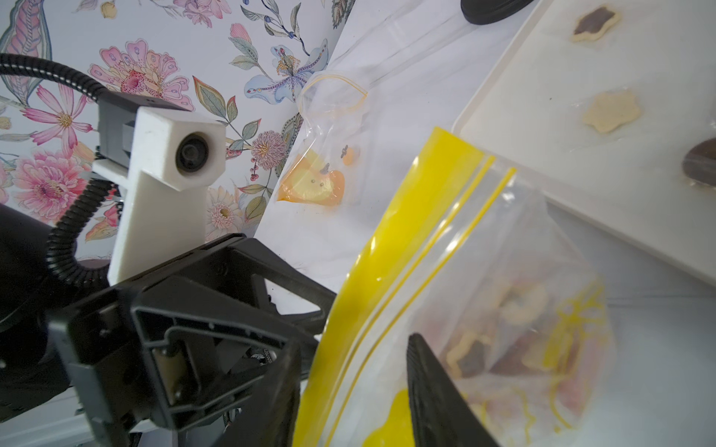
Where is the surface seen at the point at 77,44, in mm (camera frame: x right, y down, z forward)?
(-435, -252, 398)

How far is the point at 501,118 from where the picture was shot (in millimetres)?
255

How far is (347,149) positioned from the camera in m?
0.432

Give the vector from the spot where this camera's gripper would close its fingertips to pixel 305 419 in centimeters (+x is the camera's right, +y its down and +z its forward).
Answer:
(-1.9, 2.7, 0.7)

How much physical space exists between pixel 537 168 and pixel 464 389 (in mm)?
189

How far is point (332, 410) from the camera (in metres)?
0.100

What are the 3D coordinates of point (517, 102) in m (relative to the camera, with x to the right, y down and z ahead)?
(0.167, -0.103, 0.248)

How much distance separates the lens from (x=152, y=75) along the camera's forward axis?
1.511ft

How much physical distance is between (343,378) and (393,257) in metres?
0.049

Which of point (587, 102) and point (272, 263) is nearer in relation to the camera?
point (272, 263)

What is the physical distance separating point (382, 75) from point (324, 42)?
0.286 meters

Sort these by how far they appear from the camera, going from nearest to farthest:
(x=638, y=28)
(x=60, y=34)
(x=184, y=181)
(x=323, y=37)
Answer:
1. (x=184, y=181)
2. (x=638, y=28)
3. (x=60, y=34)
4. (x=323, y=37)

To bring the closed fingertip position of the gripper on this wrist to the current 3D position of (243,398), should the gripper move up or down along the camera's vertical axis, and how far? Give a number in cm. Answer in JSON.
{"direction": "down", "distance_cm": 3.0}

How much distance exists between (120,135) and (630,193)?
30.5 centimetres

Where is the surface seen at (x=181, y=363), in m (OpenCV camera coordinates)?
(-0.074, 0.062, 0.111)

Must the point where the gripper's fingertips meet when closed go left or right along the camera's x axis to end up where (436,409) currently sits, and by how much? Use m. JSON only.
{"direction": "right", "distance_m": 0.022}

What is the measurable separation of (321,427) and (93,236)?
1.971 feet

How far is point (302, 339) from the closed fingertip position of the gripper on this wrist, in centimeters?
2.4

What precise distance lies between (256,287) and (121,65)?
0.522 metres

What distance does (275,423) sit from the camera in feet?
0.223

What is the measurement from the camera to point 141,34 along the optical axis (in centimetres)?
43.7

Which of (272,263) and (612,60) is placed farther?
(612,60)

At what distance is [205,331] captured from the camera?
10.4cm

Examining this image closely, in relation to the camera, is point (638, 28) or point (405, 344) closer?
point (405, 344)

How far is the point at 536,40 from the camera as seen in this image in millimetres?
252

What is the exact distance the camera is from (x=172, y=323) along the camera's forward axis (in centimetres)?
10.5

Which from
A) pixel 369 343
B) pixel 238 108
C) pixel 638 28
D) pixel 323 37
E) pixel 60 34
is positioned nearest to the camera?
pixel 369 343
